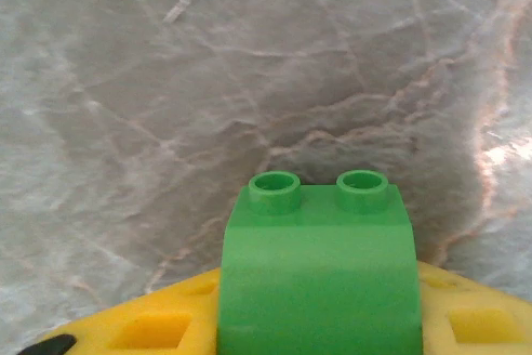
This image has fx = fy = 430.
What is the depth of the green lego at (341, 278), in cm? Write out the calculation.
Physical size ≈ 3.1 cm
Opposite edges: (221, 278), (417, 278)
Apparent size = 417 - 221 = 196 px
Depth = focal length * physical size / apparent size = 430 * 3.1 / 196 = 6.8 cm
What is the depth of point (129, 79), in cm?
8.5
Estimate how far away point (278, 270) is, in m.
0.07
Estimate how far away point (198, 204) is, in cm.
9.3
